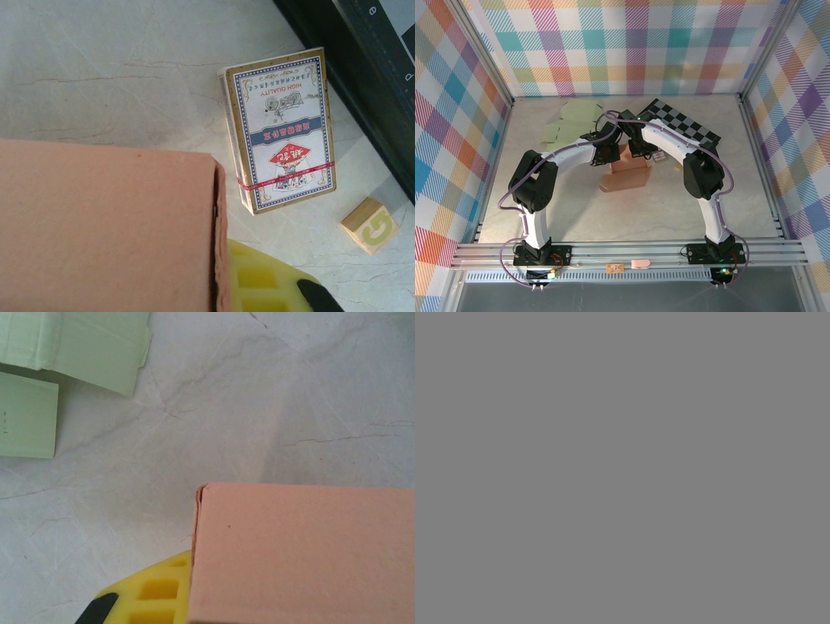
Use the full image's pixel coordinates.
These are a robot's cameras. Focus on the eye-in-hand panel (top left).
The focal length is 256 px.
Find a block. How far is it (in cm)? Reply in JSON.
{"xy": [369, 225], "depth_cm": 18.3}
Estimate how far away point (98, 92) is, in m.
0.141
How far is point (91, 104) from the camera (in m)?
0.142
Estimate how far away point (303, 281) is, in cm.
6.2
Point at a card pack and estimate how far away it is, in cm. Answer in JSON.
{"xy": [282, 130], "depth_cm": 14.7}
